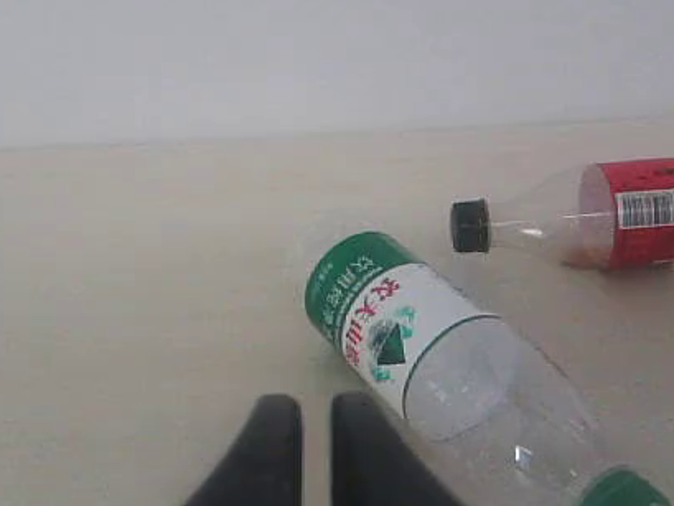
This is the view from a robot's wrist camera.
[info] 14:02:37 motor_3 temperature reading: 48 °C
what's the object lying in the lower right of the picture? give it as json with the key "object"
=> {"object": "plastic bottle"}
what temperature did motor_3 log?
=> motor_3 logged a temperature of 48 °c.
Is the point at (465, 310) farther from the camera than the point at (231, 315)?
=> no
which is deeper the point at (172, 208) or the point at (643, 300)
Answer in a sentence.
=> The farther one is the point at (172, 208).
Tell me the distance from the camera to the point at (397, 353). Tell me briefly.
=> 341 millimeters or so.
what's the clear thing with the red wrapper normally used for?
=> holding drinks
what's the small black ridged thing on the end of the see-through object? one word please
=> cap
Is the camera closer to the red barcode label @ (643, 216) than to the point at (514, 98)?
=> yes
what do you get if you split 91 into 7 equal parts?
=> each part would be 13.
